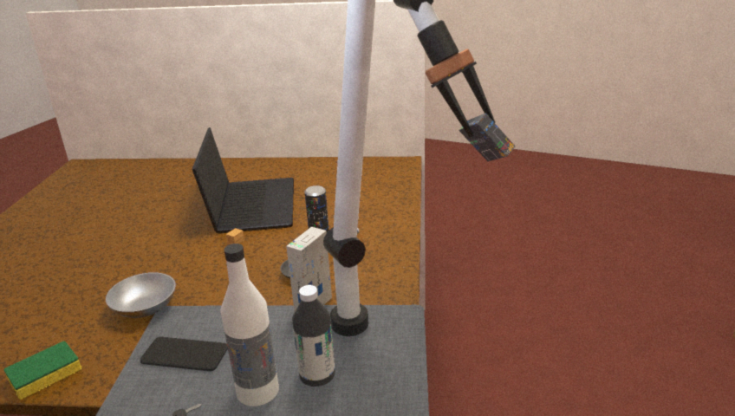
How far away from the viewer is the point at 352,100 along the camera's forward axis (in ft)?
3.43

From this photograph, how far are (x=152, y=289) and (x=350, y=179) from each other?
0.59 metres

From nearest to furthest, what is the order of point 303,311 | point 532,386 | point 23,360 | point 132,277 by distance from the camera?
point 303,311 → point 23,360 → point 132,277 → point 532,386

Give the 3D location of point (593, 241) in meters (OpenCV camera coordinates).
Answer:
(0.991, 0.146, 2.708)

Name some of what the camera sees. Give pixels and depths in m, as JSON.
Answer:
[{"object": "box", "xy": [309, 265], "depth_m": 1.252}, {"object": "bottle", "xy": [313, 340], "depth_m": 1.069}, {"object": "laptop", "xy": [241, 196], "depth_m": 1.800}]

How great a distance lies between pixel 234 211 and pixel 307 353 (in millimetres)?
726

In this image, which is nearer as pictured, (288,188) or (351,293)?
(351,293)

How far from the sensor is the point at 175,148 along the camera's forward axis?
82.69 inches

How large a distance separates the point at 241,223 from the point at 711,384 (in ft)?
5.01

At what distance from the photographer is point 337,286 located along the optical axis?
120.7 cm

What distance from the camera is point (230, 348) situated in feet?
3.40

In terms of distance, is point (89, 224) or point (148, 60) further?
point (148, 60)

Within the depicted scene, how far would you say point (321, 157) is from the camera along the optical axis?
2.07m

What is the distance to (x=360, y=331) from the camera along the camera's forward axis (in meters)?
1.24

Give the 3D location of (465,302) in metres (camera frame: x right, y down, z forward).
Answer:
(0.372, 0.362, 2.356)

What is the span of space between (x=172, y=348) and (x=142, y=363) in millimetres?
61

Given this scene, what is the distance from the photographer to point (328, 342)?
1090 millimetres

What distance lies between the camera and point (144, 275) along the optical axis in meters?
1.40
